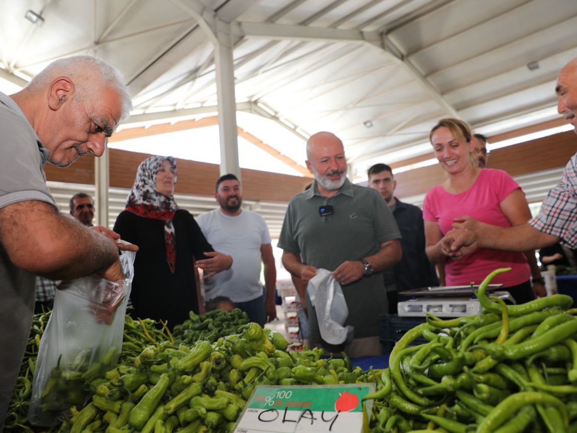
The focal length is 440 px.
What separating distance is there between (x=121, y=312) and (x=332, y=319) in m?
1.29

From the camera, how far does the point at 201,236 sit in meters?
3.13

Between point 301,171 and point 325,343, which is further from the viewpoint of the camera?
point 301,171

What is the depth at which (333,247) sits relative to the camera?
270 centimetres

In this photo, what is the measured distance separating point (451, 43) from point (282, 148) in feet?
22.1

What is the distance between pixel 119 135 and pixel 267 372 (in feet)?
33.6

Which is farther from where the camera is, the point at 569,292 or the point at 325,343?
the point at 569,292

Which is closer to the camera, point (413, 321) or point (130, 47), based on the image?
point (413, 321)

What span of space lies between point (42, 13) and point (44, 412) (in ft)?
22.2

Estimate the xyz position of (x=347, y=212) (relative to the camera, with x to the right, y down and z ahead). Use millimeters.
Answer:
(366, -25, 2738)

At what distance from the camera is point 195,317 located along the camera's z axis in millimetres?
2121

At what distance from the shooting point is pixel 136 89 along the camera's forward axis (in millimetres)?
8548

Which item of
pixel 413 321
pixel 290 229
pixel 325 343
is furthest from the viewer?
pixel 290 229

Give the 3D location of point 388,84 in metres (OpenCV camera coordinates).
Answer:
(2.82, -3.72, 12.37)

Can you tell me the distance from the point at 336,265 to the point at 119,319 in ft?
5.04

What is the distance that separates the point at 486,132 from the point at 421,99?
3.25m

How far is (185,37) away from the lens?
23.8 ft

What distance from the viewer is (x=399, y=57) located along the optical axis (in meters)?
11.0

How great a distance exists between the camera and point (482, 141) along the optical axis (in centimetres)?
353

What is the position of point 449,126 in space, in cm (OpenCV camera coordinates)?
(97, -54, 266)

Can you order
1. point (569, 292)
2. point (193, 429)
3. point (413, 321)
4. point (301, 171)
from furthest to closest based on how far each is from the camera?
point (301, 171)
point (569, 292)
point (413, 321)
point (193, 429)

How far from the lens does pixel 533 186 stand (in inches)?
493

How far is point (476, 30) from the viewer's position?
32.9 feet
